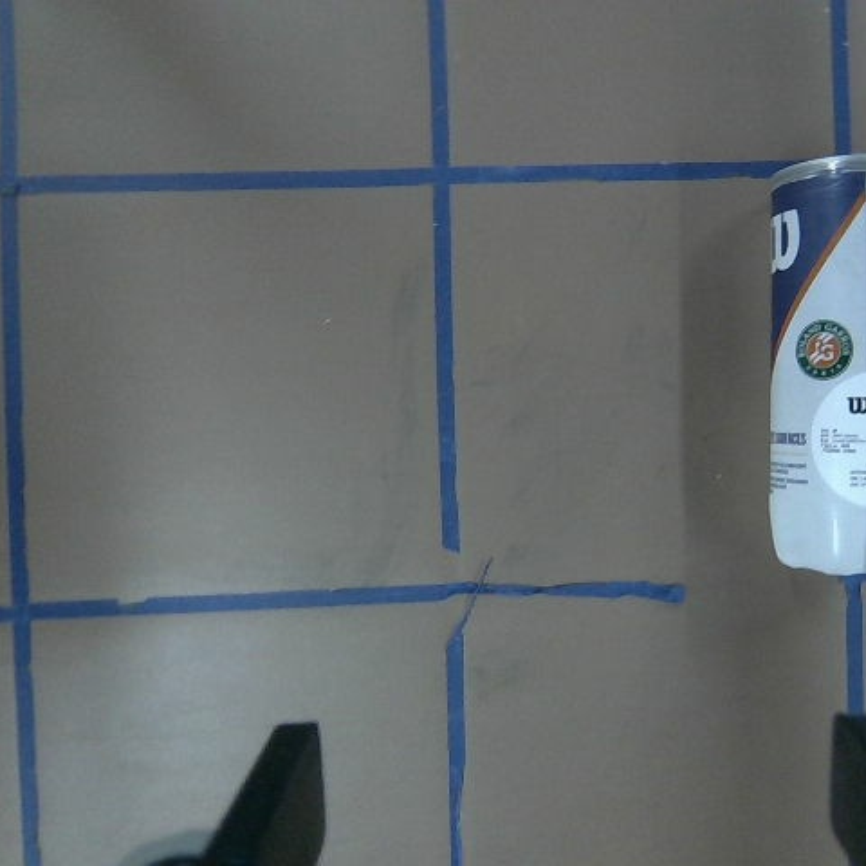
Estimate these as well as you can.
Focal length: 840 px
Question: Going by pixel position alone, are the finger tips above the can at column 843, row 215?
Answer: no

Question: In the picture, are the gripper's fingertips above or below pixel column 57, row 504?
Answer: below

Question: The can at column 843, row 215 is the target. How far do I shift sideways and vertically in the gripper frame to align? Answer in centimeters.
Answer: 15.4cm right / 14.1cm up

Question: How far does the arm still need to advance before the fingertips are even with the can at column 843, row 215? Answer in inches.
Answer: approximately 11.0in

